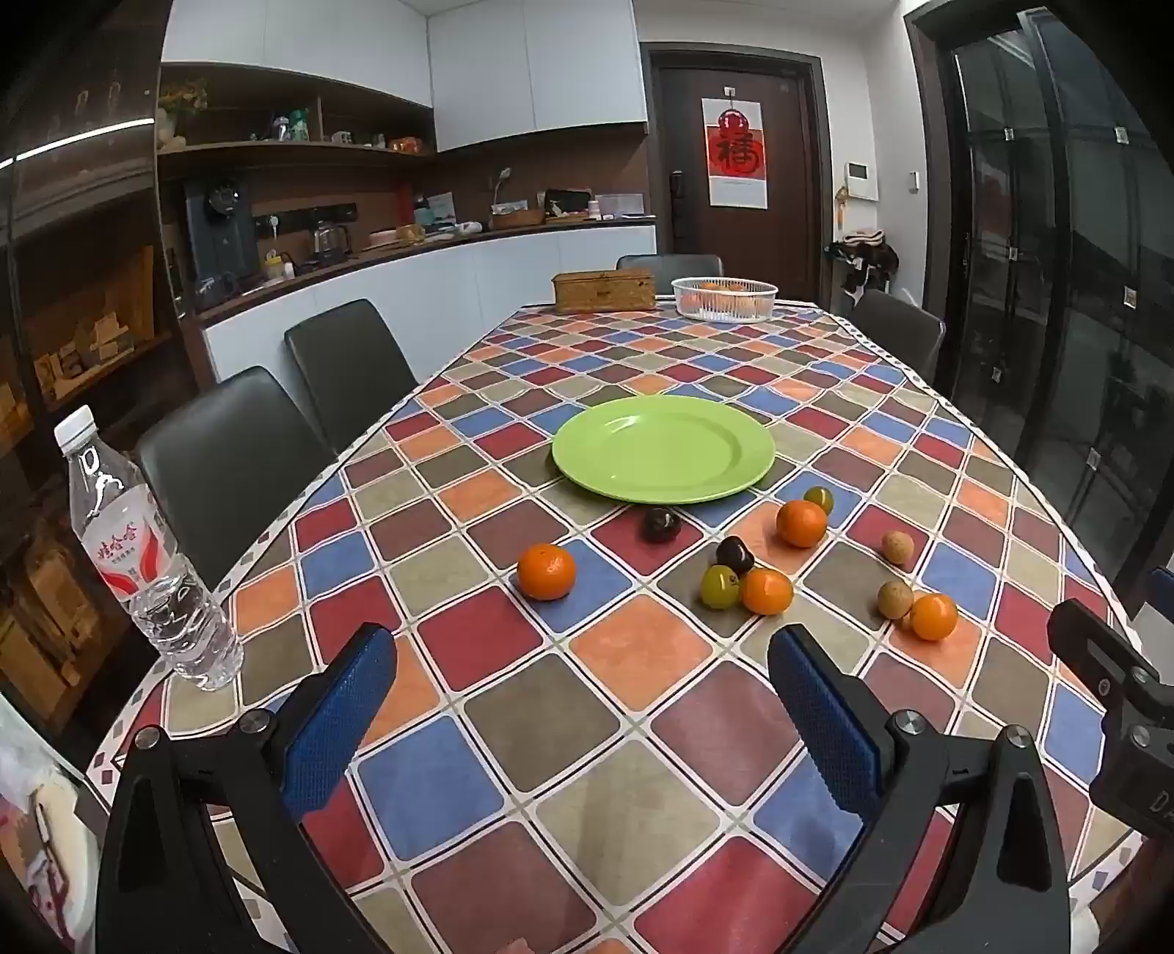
**From the green plate at 658,448, which vertical direction in the image leads to the wicker box at 625,289? Say up or down.**
up

**Is the orange at 544,568 narrow enough relative to a 1.6 centimeters gripper opening? True or false?**
false

**Image-space vertical direction needed to move the orange at 544,568 onto the wicker box at 625,289: up or down?**
up

